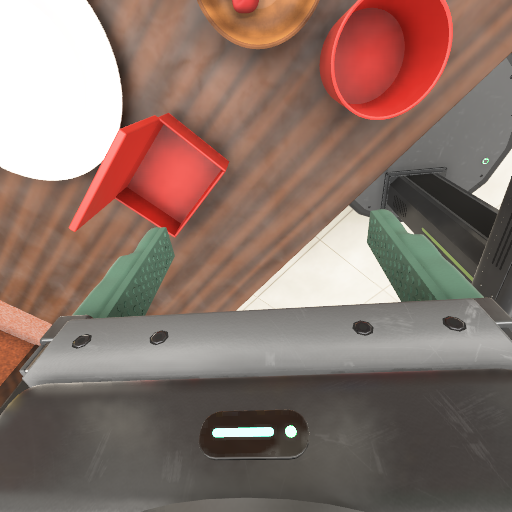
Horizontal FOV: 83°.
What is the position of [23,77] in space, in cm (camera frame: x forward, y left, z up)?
(35.9, 28.8, 22.1)

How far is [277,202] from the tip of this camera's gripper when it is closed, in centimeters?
29.0

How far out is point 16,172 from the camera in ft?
1.347

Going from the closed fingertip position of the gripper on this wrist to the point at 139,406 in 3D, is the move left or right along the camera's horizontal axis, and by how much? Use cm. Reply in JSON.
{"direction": "left", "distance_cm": 2.9}

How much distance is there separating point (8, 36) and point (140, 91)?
152 mm

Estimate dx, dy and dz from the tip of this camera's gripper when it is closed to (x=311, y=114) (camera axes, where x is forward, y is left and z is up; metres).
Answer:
(0.213, -0.066, 0.172)

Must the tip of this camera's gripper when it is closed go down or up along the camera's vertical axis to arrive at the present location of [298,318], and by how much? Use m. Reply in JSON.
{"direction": "down", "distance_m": 0.028}

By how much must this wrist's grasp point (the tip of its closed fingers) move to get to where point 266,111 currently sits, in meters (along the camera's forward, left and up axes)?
(0.213, -0.008, 0.176)

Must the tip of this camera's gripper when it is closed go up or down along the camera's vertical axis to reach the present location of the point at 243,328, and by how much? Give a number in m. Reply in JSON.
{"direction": "down", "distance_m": 0.030}

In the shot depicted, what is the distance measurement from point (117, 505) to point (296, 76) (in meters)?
0.410

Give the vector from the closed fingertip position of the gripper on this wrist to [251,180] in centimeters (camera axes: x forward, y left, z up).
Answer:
(26.2, 1.3, 9.9)

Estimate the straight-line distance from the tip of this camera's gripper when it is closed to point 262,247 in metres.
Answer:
0.324

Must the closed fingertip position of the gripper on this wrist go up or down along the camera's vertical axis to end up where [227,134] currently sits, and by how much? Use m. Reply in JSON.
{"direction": "up", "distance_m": 0.153}

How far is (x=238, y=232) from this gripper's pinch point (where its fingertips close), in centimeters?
31.3

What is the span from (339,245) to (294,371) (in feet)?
4.349

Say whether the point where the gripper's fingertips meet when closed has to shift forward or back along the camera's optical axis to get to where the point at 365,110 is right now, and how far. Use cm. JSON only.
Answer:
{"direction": "forward", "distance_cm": 15.8}

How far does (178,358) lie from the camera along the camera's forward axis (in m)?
0.067

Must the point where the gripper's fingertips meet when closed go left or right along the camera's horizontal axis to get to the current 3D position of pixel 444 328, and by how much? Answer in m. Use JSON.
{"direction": "right", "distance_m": 0.037}

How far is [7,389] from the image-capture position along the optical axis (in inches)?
35.93

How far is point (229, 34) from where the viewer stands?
0.974ft
